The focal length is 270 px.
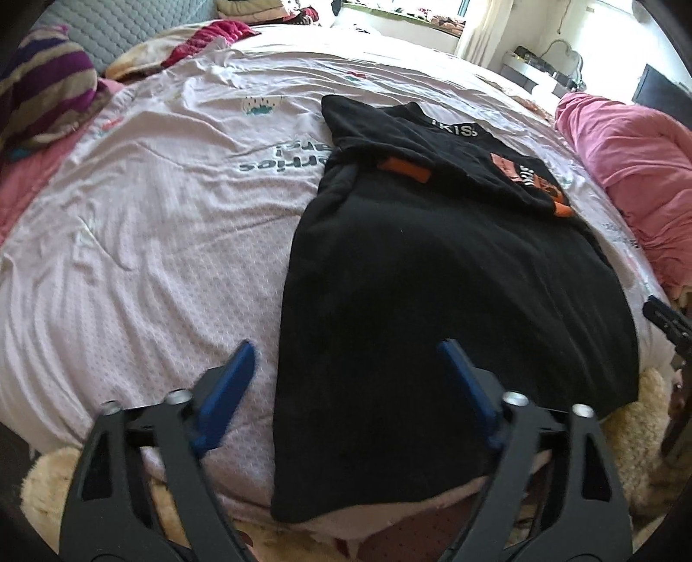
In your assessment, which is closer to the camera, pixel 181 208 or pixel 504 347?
pixel 504 347

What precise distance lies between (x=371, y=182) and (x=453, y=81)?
2.424 feet

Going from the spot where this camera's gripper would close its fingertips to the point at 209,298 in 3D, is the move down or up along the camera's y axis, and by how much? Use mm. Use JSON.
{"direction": "up", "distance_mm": 22}

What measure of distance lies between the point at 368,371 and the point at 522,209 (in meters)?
0.253

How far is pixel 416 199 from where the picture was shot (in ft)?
0.707

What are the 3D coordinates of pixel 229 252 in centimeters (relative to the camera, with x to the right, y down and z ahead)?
(-7.6, -1.5, 16.3)

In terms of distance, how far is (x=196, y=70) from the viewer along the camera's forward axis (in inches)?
14.29

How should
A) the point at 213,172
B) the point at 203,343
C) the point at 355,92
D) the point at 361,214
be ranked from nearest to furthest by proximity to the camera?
the point at 203,343 → the point at 361,214 → the point at 213,172 → the point at 355,92

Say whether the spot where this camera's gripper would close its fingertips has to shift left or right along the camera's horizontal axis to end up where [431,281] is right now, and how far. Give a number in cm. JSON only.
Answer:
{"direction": "right", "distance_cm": 5.4}

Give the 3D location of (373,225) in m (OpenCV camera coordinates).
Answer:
(0.017, -0.032, 0.167)

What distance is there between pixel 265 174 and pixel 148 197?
0.374 ft

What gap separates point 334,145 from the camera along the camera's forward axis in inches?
10.11

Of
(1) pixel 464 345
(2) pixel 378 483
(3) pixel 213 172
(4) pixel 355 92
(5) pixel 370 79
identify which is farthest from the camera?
(5) pixel 370 79

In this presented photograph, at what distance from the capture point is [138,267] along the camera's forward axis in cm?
14.5

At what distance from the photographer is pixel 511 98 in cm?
77.3

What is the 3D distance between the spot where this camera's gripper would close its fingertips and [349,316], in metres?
0.016

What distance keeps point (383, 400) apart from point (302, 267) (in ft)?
0.272

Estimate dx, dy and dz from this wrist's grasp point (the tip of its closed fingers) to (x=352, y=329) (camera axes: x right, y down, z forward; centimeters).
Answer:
(0.4, -0.7, 0.5)

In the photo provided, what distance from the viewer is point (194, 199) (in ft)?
0.621

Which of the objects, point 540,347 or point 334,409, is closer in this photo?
point 334,409

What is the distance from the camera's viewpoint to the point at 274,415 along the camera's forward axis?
11.0cm

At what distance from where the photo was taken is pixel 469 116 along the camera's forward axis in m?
0.426

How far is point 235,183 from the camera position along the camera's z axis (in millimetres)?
205

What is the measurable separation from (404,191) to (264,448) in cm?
21.2

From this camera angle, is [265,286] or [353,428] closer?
[353,428]

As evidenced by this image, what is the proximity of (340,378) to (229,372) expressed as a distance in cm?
5.6

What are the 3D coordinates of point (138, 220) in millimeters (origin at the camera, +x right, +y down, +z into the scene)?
(-173, -46, 170)
